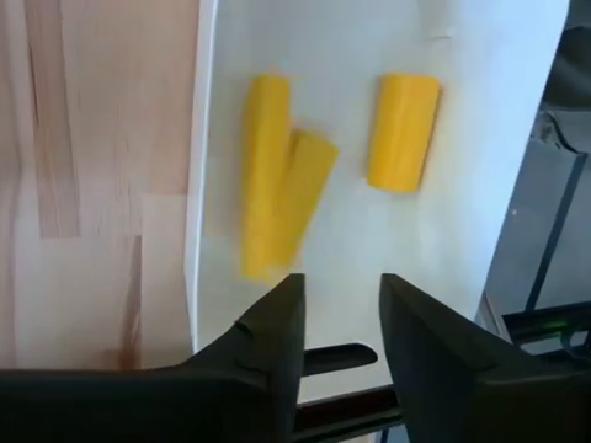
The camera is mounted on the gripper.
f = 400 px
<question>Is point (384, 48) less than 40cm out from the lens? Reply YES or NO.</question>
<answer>YES</answer>
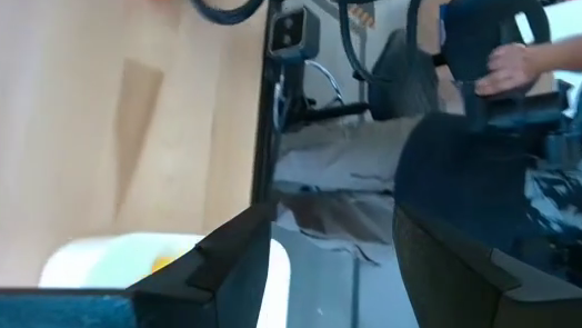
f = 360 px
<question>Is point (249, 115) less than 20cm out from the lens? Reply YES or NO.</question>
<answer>NO</answer>
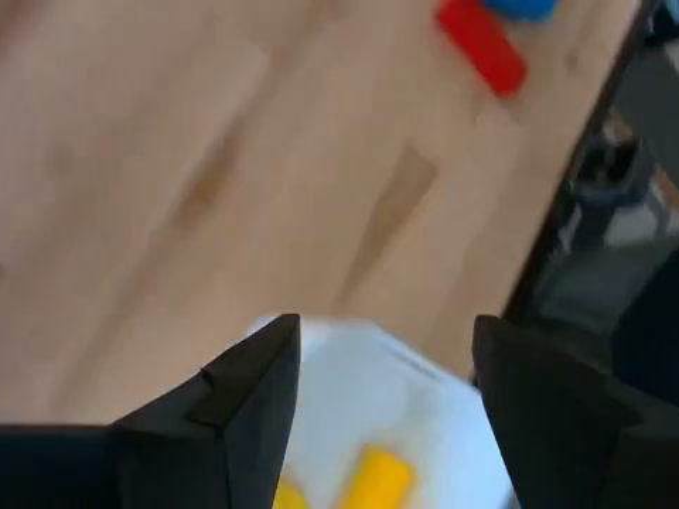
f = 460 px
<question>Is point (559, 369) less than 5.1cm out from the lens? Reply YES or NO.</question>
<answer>NO</answer>
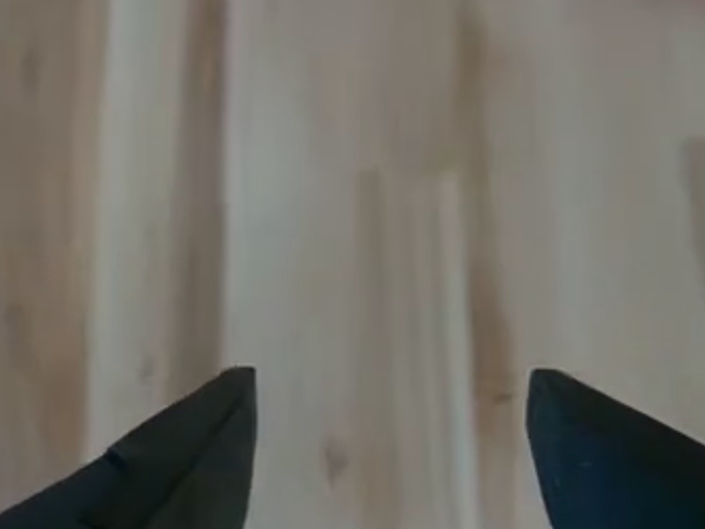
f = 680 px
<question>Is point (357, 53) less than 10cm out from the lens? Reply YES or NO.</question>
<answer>NO</answer>
